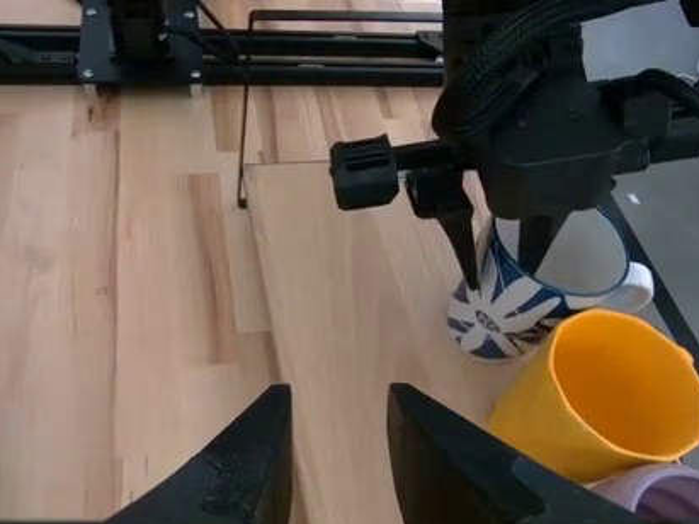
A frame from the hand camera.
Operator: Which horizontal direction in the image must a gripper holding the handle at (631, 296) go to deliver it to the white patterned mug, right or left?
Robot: left
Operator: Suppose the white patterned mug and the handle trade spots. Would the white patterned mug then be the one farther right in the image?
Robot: yes
